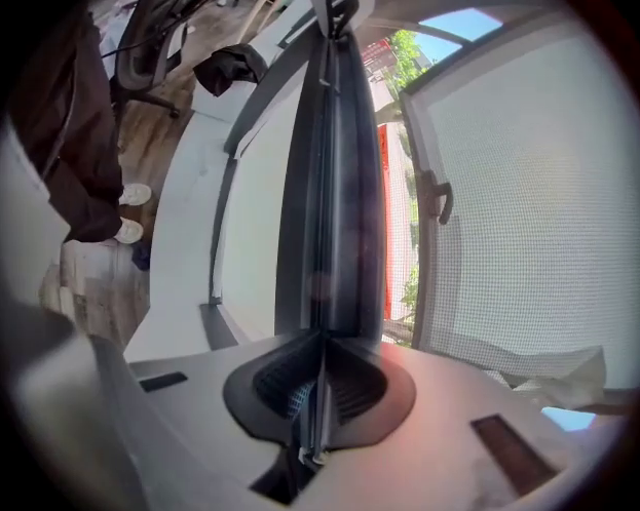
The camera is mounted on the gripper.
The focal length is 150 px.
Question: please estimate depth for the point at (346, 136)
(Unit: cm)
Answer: Estimated at 10.9 centimetres.

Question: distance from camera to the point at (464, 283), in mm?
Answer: About 253 millimetres.

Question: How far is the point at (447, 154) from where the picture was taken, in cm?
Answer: Close to 27.8 centimetres.

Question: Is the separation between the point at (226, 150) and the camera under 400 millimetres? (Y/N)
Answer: N

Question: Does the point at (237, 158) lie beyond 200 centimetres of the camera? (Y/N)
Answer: N

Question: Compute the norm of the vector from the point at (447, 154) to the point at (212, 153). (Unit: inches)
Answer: Looks like 42.9 inches.

